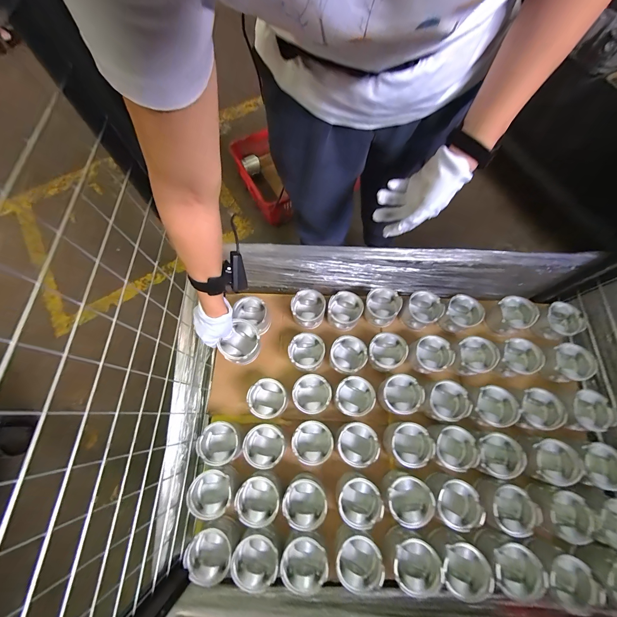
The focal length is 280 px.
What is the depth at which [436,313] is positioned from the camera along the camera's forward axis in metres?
0.744

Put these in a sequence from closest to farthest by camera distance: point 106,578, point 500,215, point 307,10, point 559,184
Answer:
point 307,10 < point 106,578 < point 559,184 < point 500,215

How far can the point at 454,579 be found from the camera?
538mm

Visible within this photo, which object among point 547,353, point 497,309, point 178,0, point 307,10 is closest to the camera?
point 178,0

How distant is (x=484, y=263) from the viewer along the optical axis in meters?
0.695

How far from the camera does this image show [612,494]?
61.9 cm

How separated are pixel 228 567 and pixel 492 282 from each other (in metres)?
0.934

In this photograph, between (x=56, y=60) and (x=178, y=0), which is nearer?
(x=178, y=0)

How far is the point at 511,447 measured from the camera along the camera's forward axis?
62.7 cm

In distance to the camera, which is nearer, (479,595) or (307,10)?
(307,10)

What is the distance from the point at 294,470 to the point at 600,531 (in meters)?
0.638

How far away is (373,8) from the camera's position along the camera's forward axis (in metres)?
0.208

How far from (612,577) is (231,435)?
80.6 centimetres

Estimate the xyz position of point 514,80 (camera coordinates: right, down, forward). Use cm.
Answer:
(25.3, -28.0, 33.9)

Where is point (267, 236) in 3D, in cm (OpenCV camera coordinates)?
(-18.8, -33.0, 125.9)

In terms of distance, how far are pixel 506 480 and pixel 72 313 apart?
154.7 cm

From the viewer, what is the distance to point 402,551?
1.889 ft

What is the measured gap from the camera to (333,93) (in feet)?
1.236

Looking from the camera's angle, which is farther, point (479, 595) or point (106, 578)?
point (479, 595)

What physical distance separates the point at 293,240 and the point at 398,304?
0.693 metres

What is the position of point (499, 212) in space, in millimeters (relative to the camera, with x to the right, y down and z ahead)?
(811, -408, 1170)

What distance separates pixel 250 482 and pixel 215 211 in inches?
21.81

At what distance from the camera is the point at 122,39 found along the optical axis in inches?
6.73
